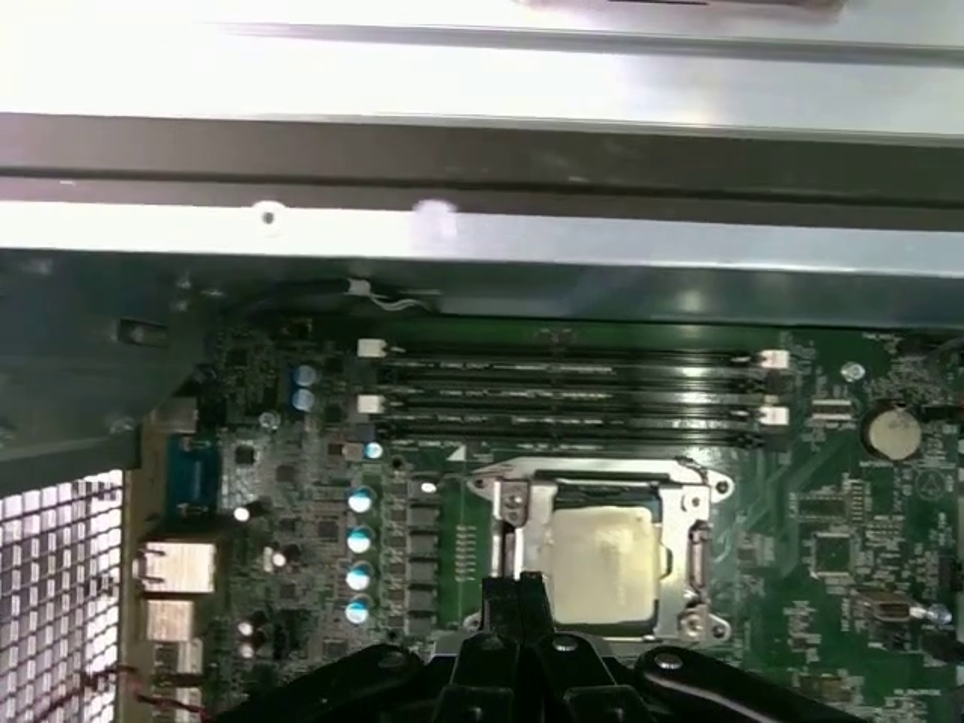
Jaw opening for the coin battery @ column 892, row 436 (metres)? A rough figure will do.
Around 0.02 metres, I'd say.
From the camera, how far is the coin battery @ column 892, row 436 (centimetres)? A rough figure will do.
Its depth is about 23 centimetres.
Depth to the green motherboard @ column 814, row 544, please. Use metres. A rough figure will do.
About 0.23 metres.
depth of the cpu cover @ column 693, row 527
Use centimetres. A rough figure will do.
Somewhere near 23 centimetres.
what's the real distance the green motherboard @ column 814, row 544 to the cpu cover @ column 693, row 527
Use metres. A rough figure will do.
My estimate is 0.05 metres.
